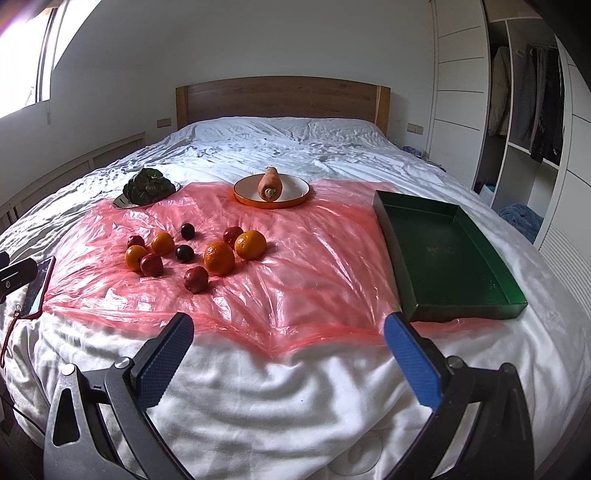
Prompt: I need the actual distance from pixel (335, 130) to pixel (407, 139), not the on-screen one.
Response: roughly 0.91 m

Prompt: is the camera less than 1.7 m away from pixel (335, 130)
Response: yes

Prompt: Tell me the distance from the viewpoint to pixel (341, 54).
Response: roughly 1.33 m

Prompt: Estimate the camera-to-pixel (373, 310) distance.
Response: roughly 0.23 m

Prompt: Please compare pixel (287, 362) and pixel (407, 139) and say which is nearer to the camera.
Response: pixel (287, 362)

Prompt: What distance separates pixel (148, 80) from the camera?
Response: roughly 1.41 m

